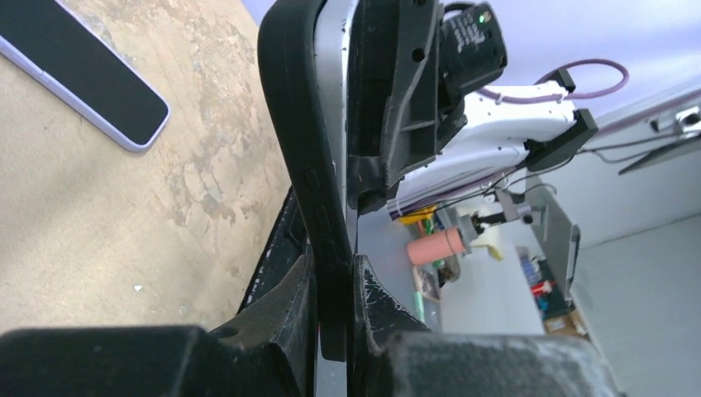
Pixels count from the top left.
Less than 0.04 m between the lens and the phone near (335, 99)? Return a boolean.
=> false
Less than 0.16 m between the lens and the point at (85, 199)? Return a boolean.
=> false
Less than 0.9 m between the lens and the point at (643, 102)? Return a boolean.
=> true
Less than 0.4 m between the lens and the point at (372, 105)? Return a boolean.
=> true
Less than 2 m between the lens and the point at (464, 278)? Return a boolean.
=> false
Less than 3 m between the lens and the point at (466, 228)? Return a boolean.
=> true
